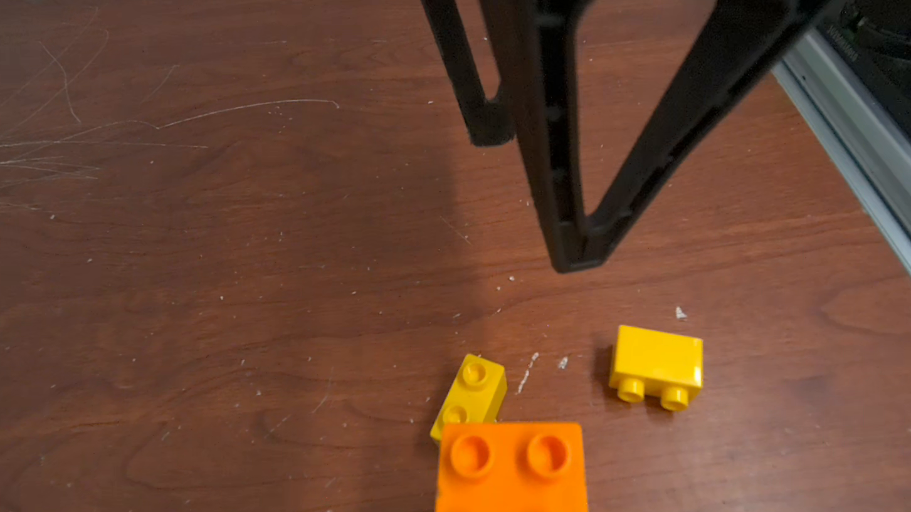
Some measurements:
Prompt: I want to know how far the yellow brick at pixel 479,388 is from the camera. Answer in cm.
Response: 14.6 centimeters

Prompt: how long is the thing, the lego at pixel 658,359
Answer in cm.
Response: 3.2 centimeters

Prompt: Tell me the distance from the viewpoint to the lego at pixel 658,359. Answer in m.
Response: 0.155 meters

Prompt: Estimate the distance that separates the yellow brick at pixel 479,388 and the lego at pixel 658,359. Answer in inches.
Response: 2.6 inches

